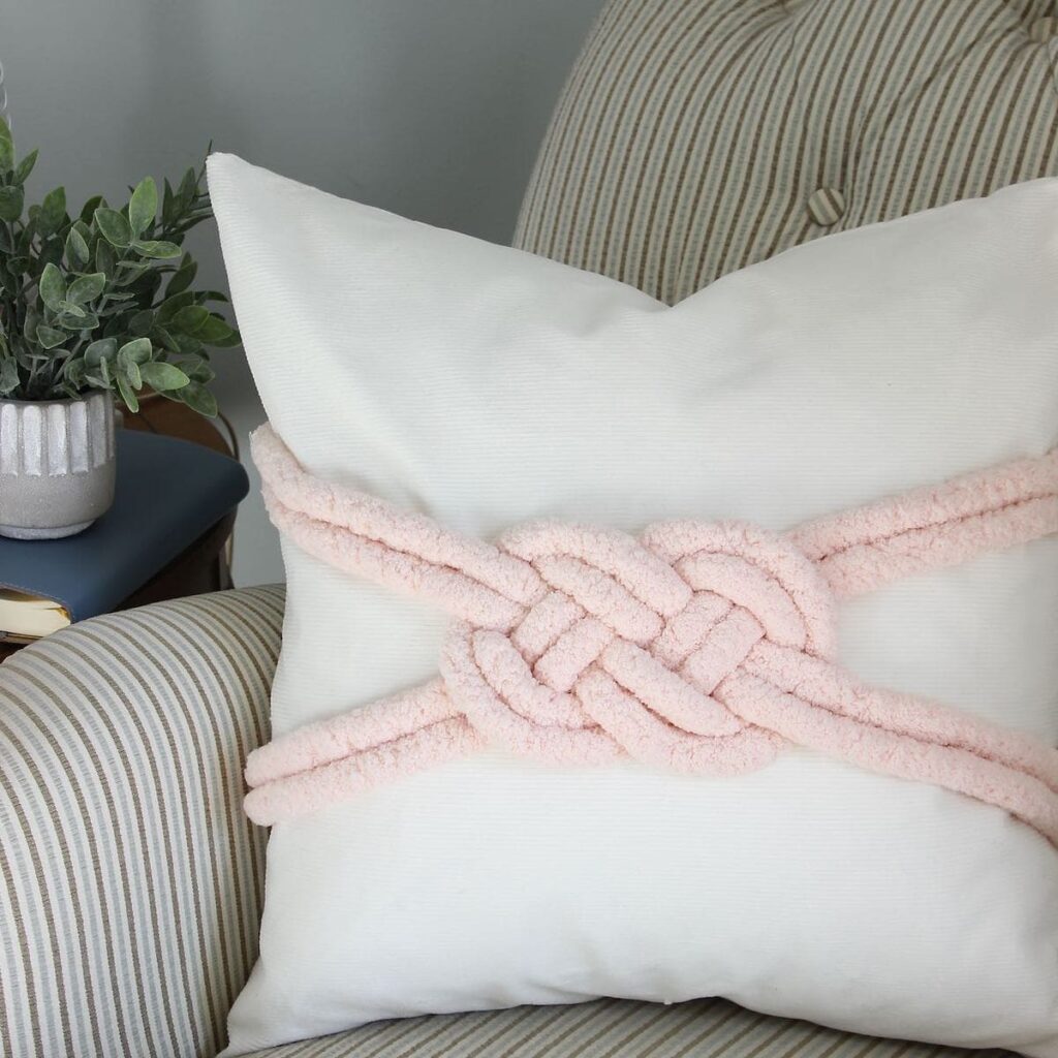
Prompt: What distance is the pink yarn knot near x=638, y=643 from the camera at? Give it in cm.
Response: Maybe 105.7 cm.

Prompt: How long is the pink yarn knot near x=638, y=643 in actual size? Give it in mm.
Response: I'd guess 205 mm.

